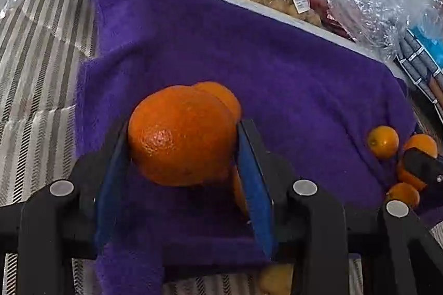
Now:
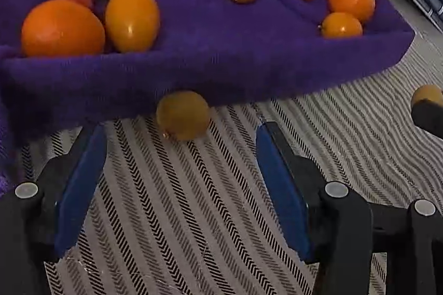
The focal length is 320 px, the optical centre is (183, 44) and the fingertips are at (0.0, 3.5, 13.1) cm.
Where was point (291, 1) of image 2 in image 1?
[368, 158]
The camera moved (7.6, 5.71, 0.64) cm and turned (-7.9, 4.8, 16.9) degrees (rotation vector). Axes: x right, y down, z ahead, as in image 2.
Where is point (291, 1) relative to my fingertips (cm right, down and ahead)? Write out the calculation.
Same point in image 1: (368, 158)
Lens distortion: too large to triangulate
Depth ~ 26.2 cm
Right of the camera ~ 9.3 cm
Down from the camera ~ -3.7 cm
Offset = (right, down, depth) - fingertips = (9.3, -3.7, 26.2) - (0.0, 3.5, 13.1) = (9.3, -7.2, 13.1) cm
Is that point where the fingertips would close? no
